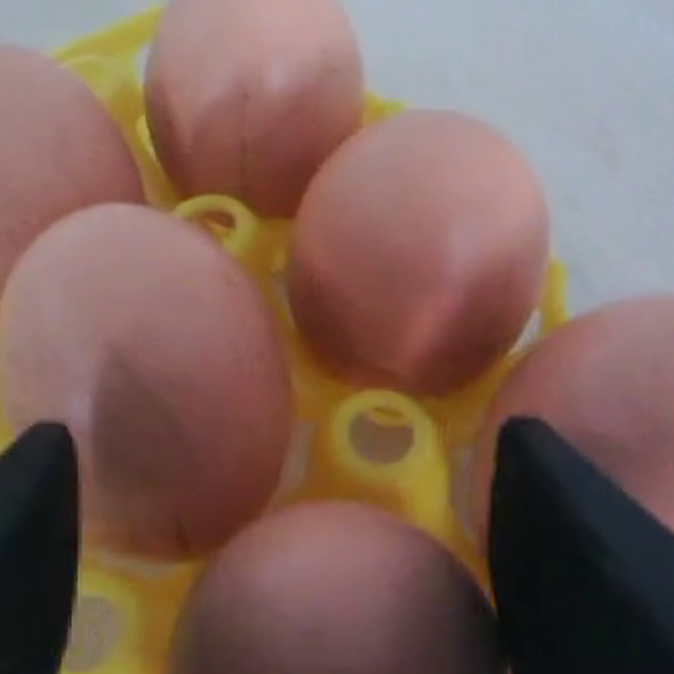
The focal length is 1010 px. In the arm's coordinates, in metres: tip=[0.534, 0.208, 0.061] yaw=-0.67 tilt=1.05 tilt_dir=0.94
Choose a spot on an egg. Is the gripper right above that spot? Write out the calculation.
Egg: pixel (337, 632)
Going straight down, the gripper lands at: (287, 494)
Error right in the image ≈ 0.005 m
Error up in the image ≈ -0.018 m
Image right, in the arm's axes = (cos(yaw), sin(yaw)) = (cos(-0.67), sin(-0.67)) = (0.784, -0.621)
Image up, in the arm's axes = (-sin(yaw), cos(yaw)) = (0.621, 0.784)
Move = error right × image right + error up × image up = 0.005 × (0.784, -0.621) + (-0.018) × (0.621, 0.784) = (-0.007, -0.017) m
Goal = tip + move = (0.534, 0.208) + (-0.007, -0.017) = (0.527, 0.191) m
Distance to move = √((-0.007)² + (-0.017)²) = 0.018 m
Lined up (within 0.02 m)? 0.018 < 0.02, so yes
